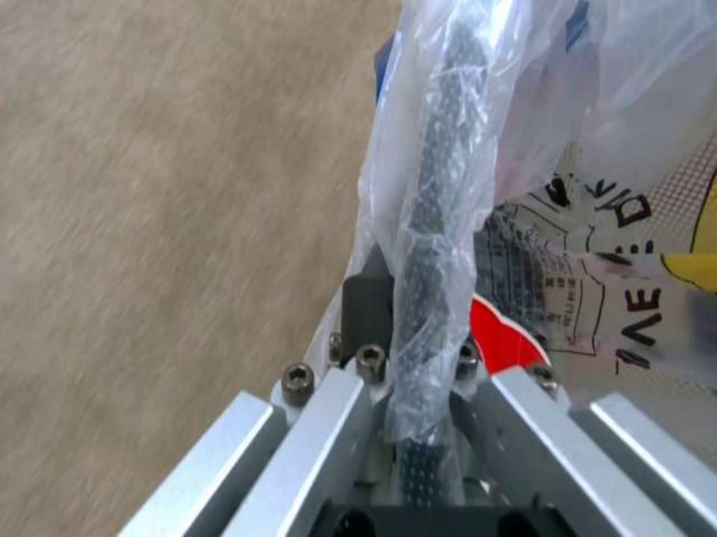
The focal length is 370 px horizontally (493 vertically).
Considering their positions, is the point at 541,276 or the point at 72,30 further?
the point at 72,30

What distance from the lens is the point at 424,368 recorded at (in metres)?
0.097

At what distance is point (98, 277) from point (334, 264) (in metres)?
0.238

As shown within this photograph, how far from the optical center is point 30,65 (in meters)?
0.385

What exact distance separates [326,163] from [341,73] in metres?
0.104

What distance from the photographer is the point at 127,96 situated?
0.396m

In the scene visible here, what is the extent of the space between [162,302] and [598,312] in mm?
381

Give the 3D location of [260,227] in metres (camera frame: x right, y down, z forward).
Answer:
(-0.107, -0.036, 0.400)

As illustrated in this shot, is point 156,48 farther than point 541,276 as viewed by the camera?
Yes

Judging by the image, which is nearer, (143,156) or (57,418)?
(57,418)

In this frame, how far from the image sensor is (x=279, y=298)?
388 mm

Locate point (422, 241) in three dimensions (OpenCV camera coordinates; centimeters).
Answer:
(1.8, -0.6, 10.0)

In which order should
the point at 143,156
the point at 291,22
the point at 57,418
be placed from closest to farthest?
the point at 57,418
the point at 143,156
the point at 291,22

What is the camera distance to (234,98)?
0.423 m

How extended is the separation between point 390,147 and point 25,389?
15.62 inches

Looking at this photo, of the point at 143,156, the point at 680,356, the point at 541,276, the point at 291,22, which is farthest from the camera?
the point at 291,22

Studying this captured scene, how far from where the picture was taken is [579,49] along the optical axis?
0.567ft

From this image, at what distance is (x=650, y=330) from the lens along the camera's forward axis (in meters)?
0.221

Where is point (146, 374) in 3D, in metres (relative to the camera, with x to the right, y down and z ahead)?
(-0.204, 0.075, 0.349)

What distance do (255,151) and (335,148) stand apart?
0.310 ft

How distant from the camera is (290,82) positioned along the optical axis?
0.445m

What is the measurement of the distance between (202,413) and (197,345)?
50 mm

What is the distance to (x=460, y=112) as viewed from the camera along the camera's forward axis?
0.325 ft
